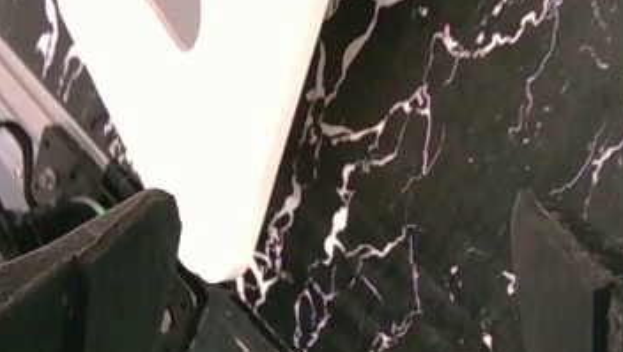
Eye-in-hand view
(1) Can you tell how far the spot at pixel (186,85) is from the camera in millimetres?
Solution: Seen from the camera, the spot at pixel (186,85) lies at a depth of 364 millimetres.
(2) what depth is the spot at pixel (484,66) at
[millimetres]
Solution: The spot at pixel (484,66) appears at a camera distance of 325 millimetres.
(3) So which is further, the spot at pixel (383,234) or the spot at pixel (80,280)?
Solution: Of the spot at pixel (383,234) and the spot at pixel (80,280), the more remote from the camera is the spot at pixel (383,234).
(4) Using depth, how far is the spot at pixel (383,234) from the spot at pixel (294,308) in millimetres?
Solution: The actual distance between the spot at pixel (383,234) and the spot at pixel (294,308) is close to 82 millimetres.
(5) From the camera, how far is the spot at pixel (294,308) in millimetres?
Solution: From the lens, the spot at pixel (294,308) is about 433 millimetres away.
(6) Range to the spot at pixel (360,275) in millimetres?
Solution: In camera coordinates, the spot at pixel (360,275) has a depth of 395 millimetres.
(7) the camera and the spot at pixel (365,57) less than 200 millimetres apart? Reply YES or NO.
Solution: NO
